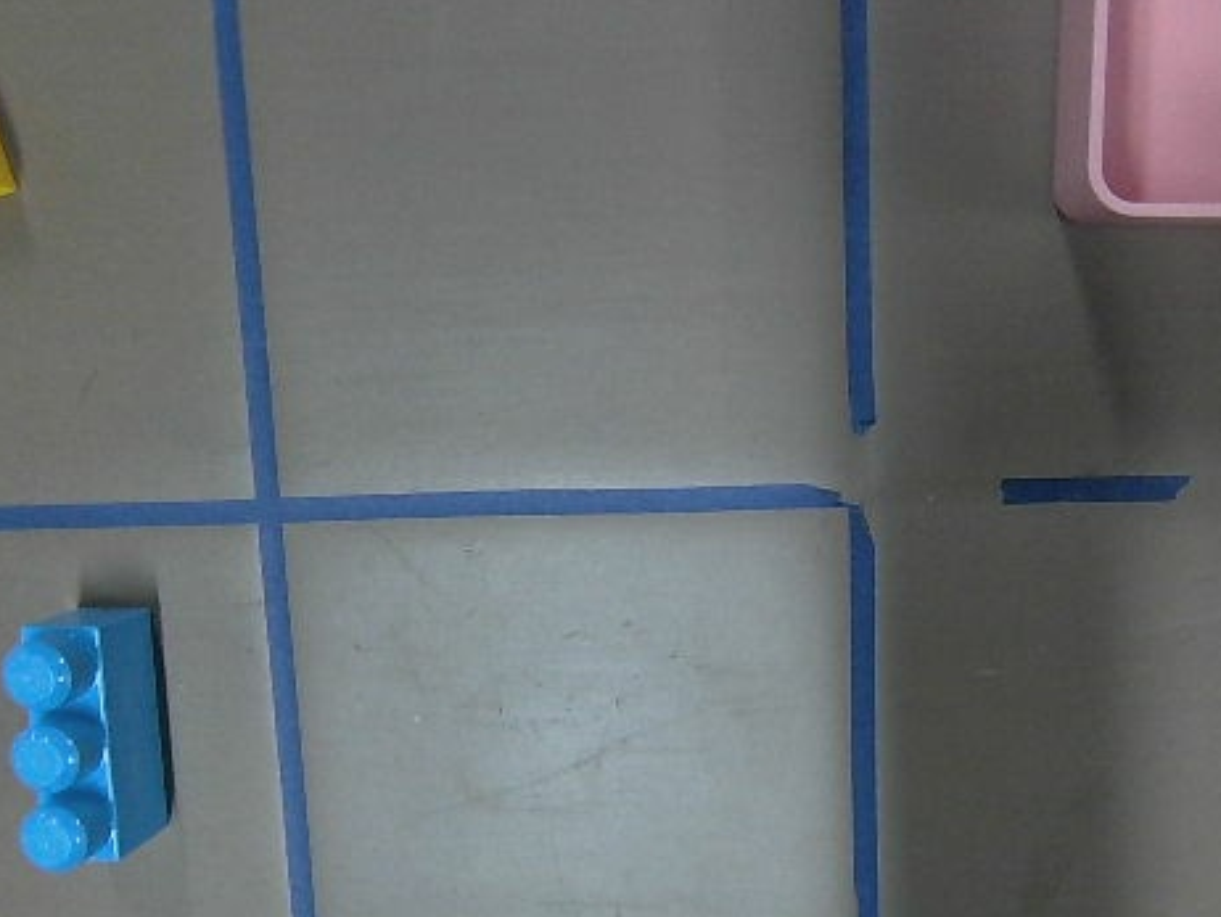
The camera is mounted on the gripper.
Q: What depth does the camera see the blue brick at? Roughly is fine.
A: Around 0.48 m.
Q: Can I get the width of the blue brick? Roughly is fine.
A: The blue brick: about 0.06 m.
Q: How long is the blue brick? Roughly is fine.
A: I'd say 0.10 m.
